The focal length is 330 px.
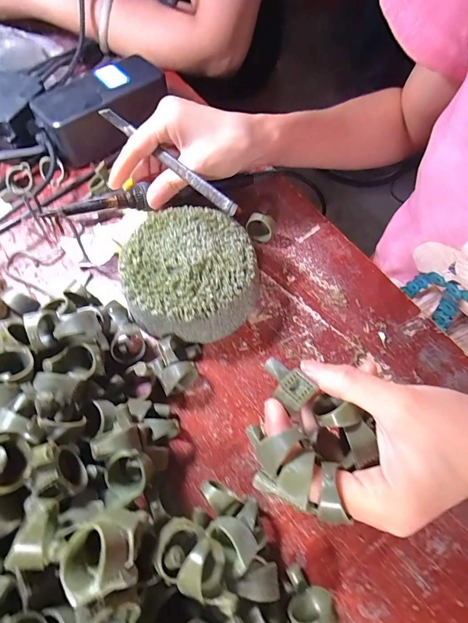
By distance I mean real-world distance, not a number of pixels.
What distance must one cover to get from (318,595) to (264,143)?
299 millimetres

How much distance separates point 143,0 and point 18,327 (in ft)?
1.390

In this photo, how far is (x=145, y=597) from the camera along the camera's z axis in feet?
0.525

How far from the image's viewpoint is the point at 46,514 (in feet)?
0.474

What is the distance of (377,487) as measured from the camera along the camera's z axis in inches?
5.72

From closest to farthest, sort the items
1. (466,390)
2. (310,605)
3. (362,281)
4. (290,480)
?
(290,480) < (310,605) < (466,390) < (362,281)

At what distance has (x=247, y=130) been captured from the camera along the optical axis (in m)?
0.249

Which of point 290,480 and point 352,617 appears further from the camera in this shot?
point 352,617

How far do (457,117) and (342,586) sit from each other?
0.276 m

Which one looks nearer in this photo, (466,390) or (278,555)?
(278,555)

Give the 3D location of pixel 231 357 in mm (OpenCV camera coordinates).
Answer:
(-2, 36, 254)

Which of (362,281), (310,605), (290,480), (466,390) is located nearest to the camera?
(290,480)

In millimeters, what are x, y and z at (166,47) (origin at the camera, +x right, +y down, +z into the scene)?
(-82, -320, 397)

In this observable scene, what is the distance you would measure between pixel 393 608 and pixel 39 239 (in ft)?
1.243

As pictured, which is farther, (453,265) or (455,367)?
(455,367)

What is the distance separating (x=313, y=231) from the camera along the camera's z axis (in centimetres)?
31.0

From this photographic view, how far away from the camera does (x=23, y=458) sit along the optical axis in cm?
16.4

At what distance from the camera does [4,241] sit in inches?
11.93

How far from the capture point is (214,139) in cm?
24.7

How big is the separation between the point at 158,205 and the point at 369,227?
1233 mm

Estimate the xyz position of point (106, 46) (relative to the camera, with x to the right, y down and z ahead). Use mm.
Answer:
(-162, -337, 416)

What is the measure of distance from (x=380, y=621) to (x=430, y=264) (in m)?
0.215

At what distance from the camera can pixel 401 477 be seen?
0.478 ft
